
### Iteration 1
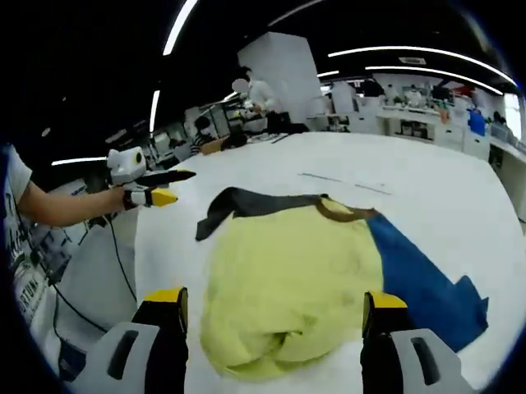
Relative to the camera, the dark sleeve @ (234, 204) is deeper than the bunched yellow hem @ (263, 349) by 282 mm.
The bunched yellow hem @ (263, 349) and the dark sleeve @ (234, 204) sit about 342 mm from each other.
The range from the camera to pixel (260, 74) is 2330 mm.

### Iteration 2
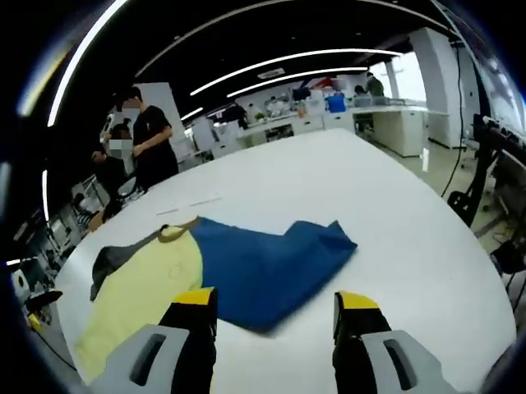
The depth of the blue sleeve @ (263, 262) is 197 mm.

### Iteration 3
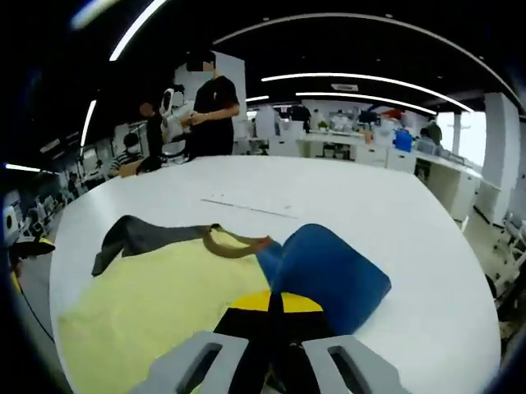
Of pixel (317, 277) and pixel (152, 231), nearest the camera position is pixel (317, 277).
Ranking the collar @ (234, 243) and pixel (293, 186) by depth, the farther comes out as pixel (293, 186).

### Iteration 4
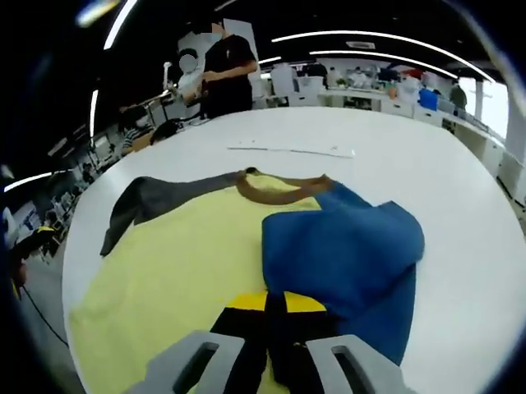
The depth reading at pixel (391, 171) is 229 mm.

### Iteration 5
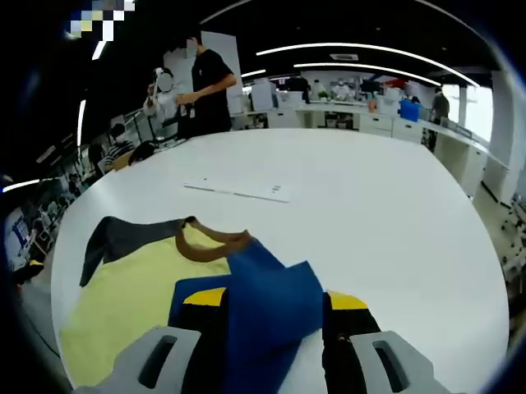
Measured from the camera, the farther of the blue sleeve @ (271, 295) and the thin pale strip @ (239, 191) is the thin pale strip.
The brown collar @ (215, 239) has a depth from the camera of 234 mm.

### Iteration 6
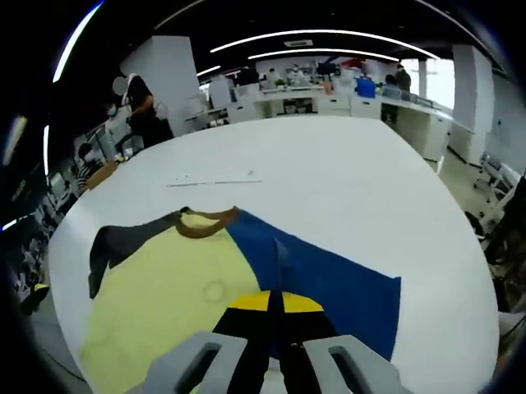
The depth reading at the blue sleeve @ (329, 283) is 176 mm.
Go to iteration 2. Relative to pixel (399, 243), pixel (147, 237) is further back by 205 mm.
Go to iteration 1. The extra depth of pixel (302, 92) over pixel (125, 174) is 2188 mm.
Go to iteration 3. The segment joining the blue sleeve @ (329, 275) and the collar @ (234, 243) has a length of 195 mm.
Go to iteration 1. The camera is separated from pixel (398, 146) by 568 mm.
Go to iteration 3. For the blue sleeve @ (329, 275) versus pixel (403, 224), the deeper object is pixel (403, 224).
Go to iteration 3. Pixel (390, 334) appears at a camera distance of 127 mm.
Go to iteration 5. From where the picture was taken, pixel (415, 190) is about 277 mm away.
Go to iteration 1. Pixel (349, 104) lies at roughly 1834 mm from the camera.
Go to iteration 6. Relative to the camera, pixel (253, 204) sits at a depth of 308 mm.
